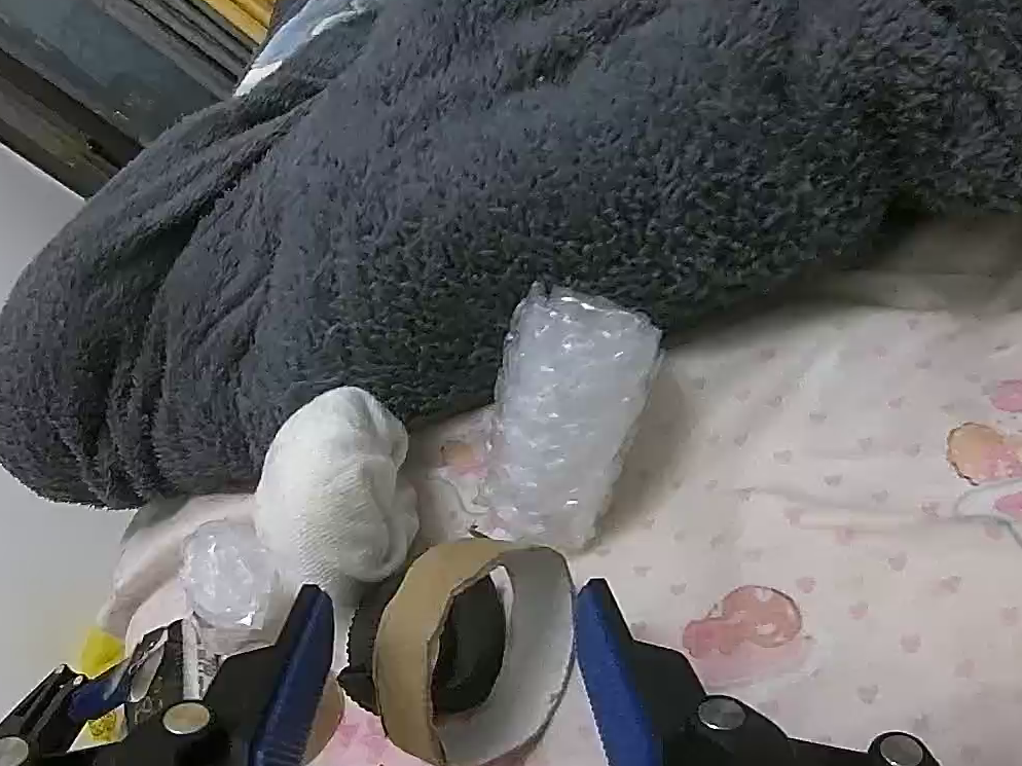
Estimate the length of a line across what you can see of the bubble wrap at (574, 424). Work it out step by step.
Physical size ≈ 3.3 cm
Edge pixels: (497, 404), (628, 438)
Size in the image = √((628 − 497)² + (438 − 404)²) = 135 px
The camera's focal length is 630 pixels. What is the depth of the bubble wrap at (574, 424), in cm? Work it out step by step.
Distance from the camera = focal length × physical size ÷ size in the image = 630 × 3.3 ÷ 135 = 15.4 cm
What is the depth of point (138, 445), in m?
0.291
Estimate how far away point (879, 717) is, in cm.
8.9
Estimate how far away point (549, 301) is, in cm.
14.9
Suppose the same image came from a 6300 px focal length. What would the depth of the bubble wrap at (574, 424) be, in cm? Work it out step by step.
Distance from the camera = focal length × physical size ÷ size in the image = 6300 × 3.3 ÷ 135 = 154.0 cm
